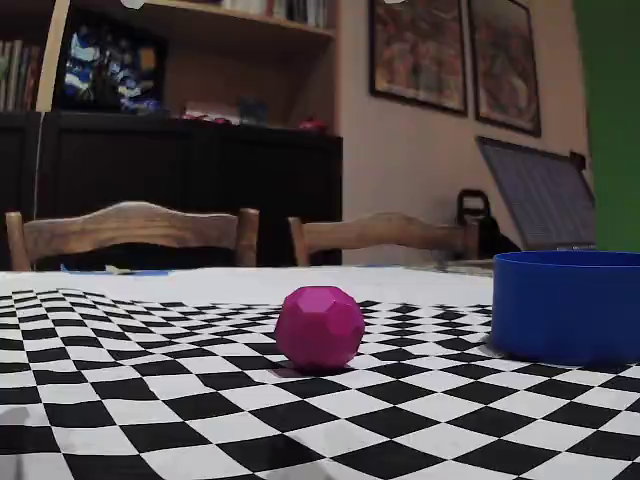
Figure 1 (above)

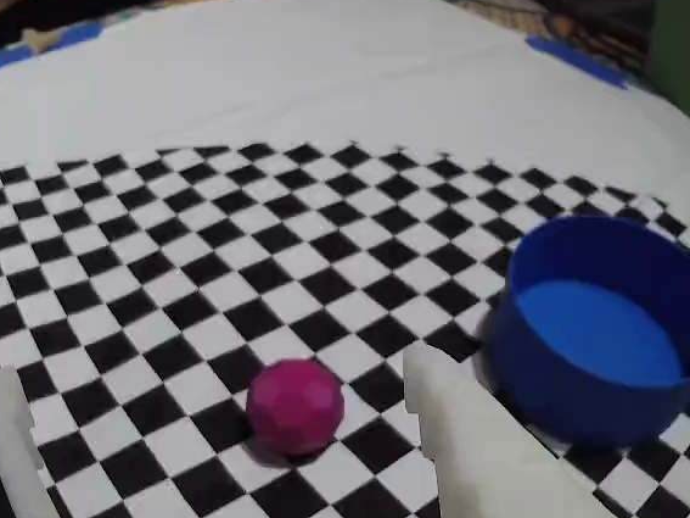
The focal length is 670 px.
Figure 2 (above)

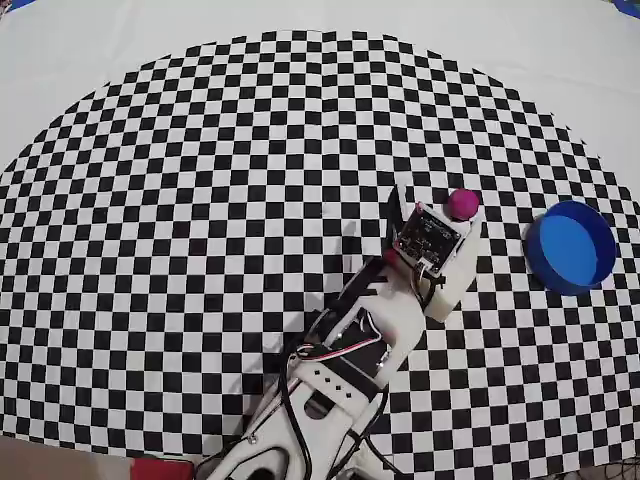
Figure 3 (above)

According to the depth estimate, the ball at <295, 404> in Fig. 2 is 8.4 inches from the camera.
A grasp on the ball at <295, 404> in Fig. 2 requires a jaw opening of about 1.3 inches.
